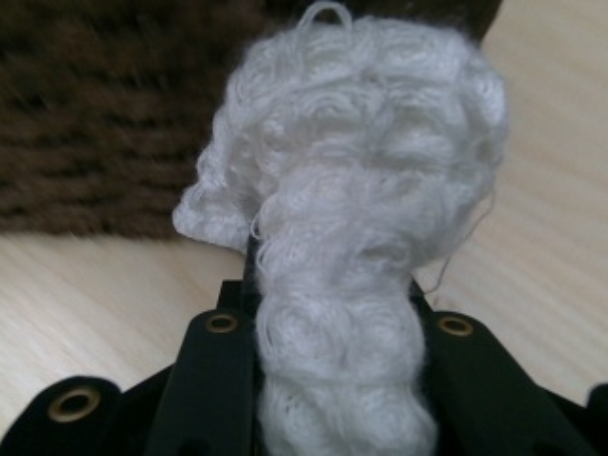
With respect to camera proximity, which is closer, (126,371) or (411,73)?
(411,73)

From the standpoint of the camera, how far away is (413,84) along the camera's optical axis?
6.3 cm

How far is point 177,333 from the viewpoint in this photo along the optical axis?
0.399 feet

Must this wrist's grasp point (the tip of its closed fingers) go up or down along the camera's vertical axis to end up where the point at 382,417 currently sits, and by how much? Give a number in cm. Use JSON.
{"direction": "down", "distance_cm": 2.1}

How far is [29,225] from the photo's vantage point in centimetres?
12.0

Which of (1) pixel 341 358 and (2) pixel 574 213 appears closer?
(1) pixel 341 358

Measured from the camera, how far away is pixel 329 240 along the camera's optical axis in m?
0.068

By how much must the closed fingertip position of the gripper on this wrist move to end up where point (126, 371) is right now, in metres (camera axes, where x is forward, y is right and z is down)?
(0.004, -0.052, 0.035)

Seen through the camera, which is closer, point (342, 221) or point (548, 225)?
point (342, 221)

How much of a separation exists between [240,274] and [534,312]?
94mm

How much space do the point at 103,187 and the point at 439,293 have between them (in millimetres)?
105

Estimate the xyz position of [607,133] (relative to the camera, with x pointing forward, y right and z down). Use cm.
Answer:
(16.6, 11.5, -3.6)

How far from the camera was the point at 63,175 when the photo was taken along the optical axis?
0.096m

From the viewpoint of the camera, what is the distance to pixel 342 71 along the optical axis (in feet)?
0.208

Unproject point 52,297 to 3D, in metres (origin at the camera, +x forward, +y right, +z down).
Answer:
(0.122, -0.078, 0.022)

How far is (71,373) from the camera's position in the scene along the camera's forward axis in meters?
0.115

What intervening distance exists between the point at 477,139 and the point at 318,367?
44 mm

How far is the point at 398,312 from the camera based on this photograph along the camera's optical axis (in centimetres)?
6.8

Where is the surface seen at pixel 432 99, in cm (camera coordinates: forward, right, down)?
(6.3, 1.9, -1.9)

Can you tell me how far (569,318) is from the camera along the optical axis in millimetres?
136

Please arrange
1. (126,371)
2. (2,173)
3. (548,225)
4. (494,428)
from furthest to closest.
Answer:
1. (548,225)
2. (126,371)
3. (2,173)
4. (494,428)

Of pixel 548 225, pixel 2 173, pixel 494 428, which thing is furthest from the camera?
pixel 548 225

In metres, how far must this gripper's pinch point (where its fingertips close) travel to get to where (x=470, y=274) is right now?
0.060

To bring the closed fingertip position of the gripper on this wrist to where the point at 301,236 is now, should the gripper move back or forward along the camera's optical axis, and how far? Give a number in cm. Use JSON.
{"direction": "back", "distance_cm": 4.2}

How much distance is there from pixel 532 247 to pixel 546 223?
0.45 inches

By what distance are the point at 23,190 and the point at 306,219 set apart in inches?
3.10

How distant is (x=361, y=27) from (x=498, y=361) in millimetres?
56
